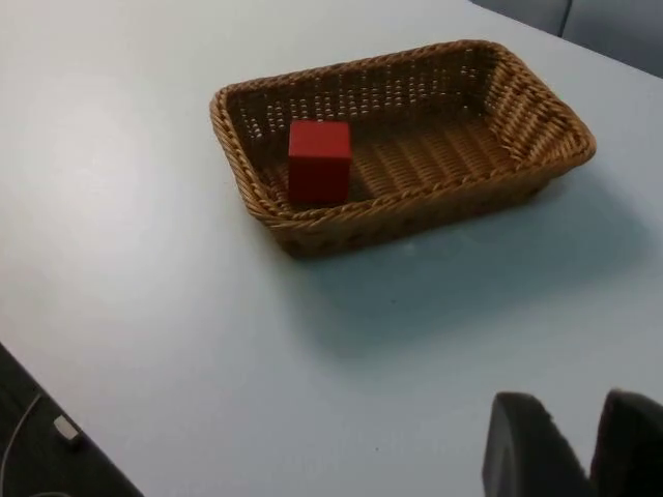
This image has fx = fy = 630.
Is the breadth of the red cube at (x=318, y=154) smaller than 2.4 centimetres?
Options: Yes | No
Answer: No
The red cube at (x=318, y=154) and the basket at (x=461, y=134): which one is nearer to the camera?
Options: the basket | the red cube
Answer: the red cube
